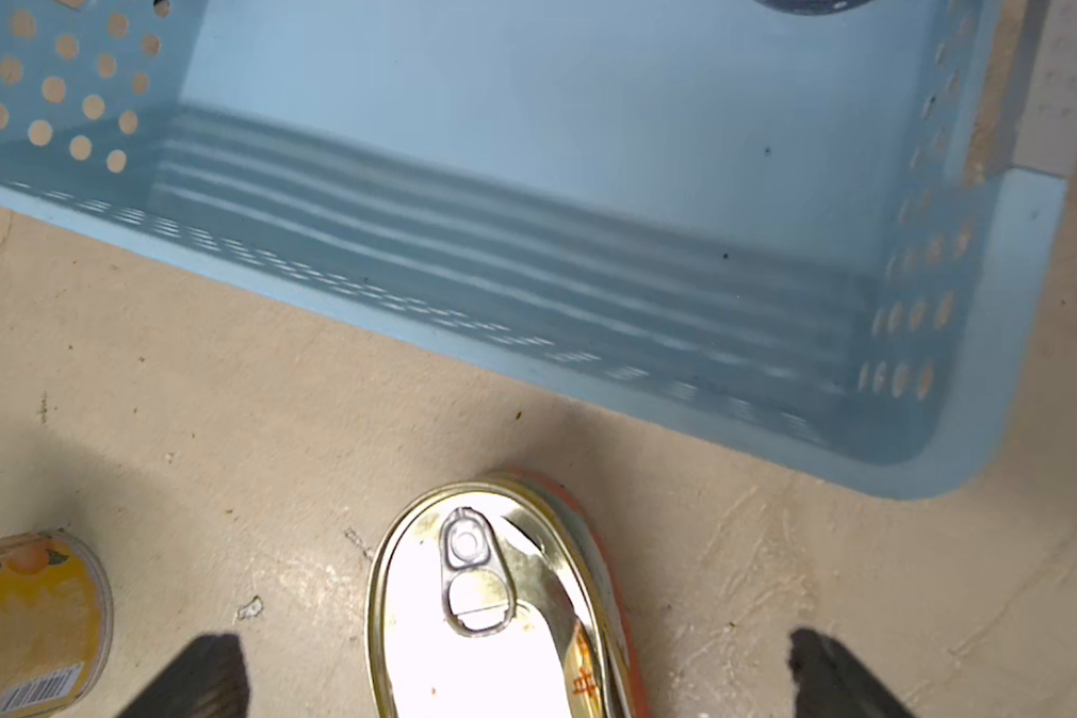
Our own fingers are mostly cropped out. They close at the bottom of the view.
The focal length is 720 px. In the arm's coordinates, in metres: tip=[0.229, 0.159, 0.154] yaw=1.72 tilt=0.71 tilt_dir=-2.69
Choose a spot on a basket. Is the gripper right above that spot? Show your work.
Basket: pixel (555, 109)
Going straight down, the gripper lands at: (628, 539)
Error right in the image ≈ -0.021 m
Error up in the image ≈ 0.137 m
Image right, in the arm's axes = (cos(yaw), sin(yaw)) = (cos(1.72), sin(1.72)) = (-0.149, 0.989)
Image up, in the arm's axes = (-sin(yaw), cos(yaw)) = (-0.989, -0.149)
Move = error right × image right + error up × image up = -0.021 × (-0.149, 0.989) + 0.137 × (-0.989, -0.149) = (-0.132, -0.041) m
Target = tip + move = (0.229, 0.159) + (-0.132, -0.041) = (0.097, 0.118) m
Length of the move = √((-0.132)² + (-0.041)²) = 0.138 m
Lined up (within 0.02 m)? 0.138 ≥ 0.02, so no
